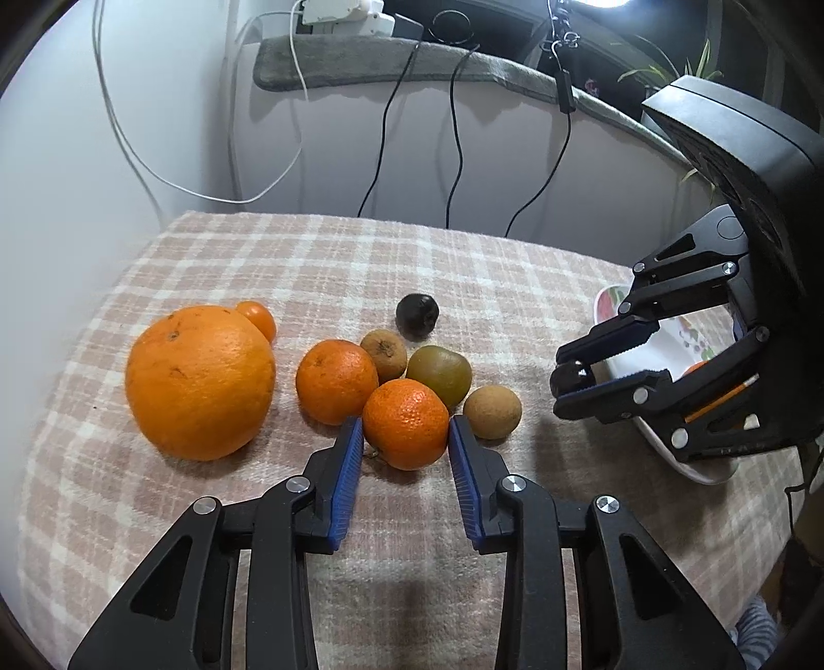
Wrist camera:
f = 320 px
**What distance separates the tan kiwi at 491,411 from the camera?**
14.0 cm

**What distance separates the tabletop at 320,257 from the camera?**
23.2 cm

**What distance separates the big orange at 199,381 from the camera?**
9.6 cm

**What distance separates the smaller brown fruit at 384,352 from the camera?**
15.8 cm

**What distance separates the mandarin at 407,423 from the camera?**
11.6 cm

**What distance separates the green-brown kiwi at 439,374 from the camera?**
15.0 cm

